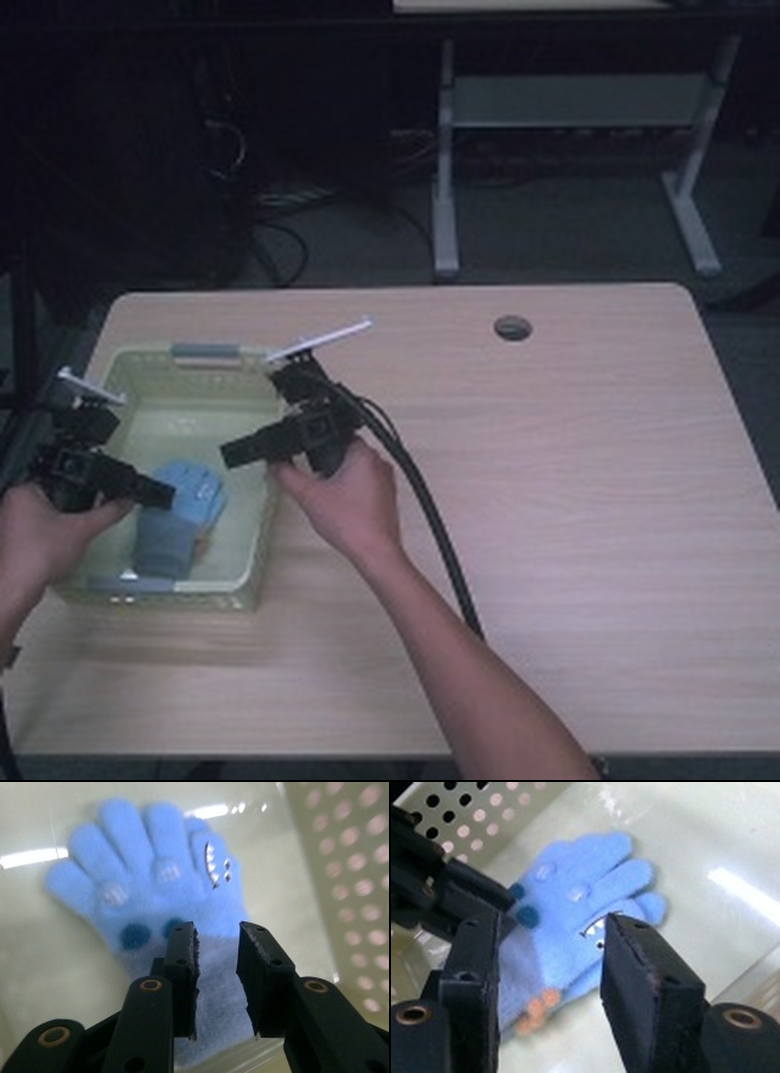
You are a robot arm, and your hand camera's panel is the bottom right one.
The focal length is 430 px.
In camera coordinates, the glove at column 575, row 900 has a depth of 23 centimeters.
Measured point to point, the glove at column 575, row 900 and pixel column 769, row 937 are 9 centimeters apart.
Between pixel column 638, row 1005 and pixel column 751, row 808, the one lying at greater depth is pixel column 751, row 808.
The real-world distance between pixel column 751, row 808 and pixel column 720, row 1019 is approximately 20 centimeters.
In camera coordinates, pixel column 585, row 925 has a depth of 23 centimeters.
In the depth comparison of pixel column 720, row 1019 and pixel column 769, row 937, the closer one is pixel column 720, row 1019.
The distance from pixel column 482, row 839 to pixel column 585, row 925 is 11 centimeters.
